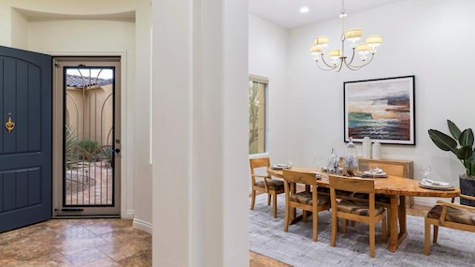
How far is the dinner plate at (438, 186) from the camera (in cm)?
294.2
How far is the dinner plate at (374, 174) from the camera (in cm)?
355.3
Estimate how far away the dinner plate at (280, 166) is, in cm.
423.4
